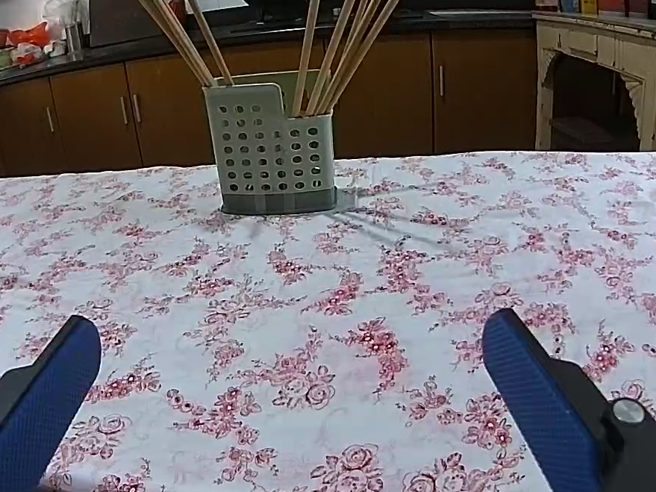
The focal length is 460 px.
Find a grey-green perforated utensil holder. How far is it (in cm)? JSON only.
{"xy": [275, 159], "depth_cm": 47.3}
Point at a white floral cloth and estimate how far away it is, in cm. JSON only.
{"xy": [295, 418], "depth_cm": 24.0}
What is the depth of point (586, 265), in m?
0.336
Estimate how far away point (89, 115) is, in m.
1.712
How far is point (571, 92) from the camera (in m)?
1.436
